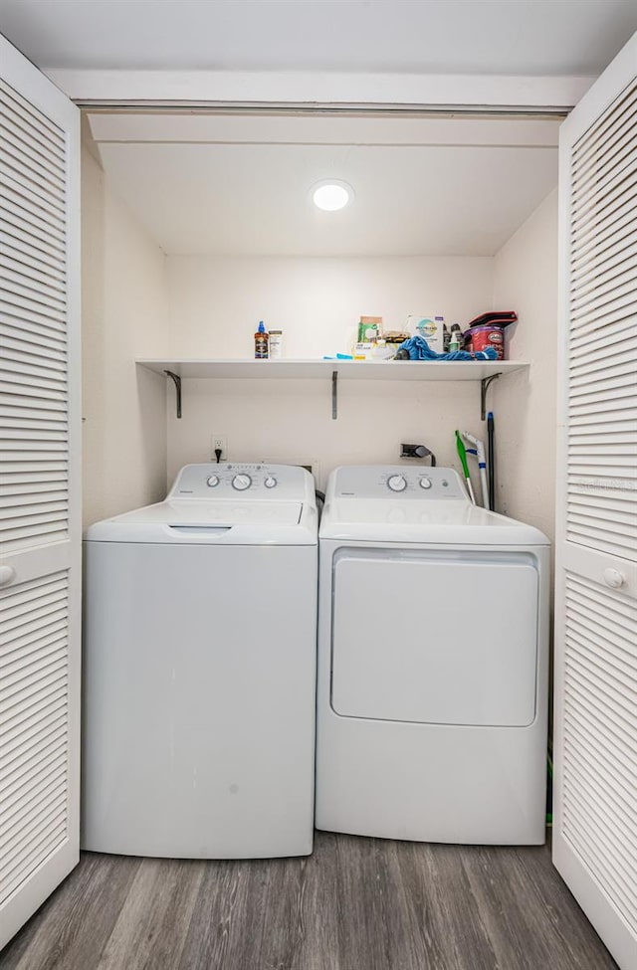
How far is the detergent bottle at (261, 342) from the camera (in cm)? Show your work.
Endpoints: (261, 320), (261, 359)
Physical span ≈ 17.2 cm
Span in the image = 359 - 320 = 39 px
Focal length ≈ 430 px
Distance from the camera = focal length · physical span / span in the image = 430 · 17.2 / 39 = 189.6 cm
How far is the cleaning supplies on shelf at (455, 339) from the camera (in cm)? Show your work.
Endpoints: (456, 323), (453, 351)
Physical span ≈ 13.0 cm
Span in the image = √((456 - 453)² + (351 - 323)²) = 28 px
Distance from the camera = focal length · physical span / span in the image = 430 · 13.0 / 28 = 199.6 cm
